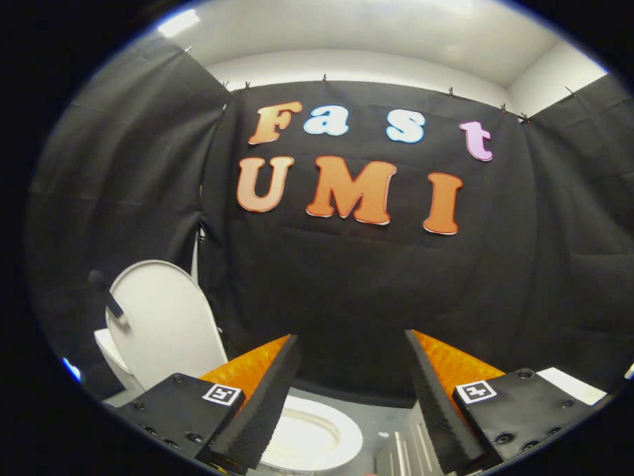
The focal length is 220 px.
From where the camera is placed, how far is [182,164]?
1.07m

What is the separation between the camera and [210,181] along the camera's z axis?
4.101ft

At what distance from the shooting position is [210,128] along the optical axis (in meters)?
1.17

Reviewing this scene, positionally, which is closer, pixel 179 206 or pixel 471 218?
pixel 471 218

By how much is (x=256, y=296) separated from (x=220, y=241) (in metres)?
0.43

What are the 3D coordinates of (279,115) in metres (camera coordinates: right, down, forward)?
(-0.252, -0.817, 1.125)

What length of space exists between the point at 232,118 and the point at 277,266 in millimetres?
1129

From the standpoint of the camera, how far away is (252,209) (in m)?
1.17

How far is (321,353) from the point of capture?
1040mm

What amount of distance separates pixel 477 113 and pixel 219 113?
1.59 meters

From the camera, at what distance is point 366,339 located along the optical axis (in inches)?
37.81

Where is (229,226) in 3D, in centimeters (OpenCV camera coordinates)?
(-51.5, -7.5, 123.4)

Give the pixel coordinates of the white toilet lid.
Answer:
(163, 323)

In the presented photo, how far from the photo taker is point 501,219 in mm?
765

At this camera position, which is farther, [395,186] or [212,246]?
[212,246]

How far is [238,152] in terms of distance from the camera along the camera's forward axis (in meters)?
1.20

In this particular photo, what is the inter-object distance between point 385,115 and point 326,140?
0.34m
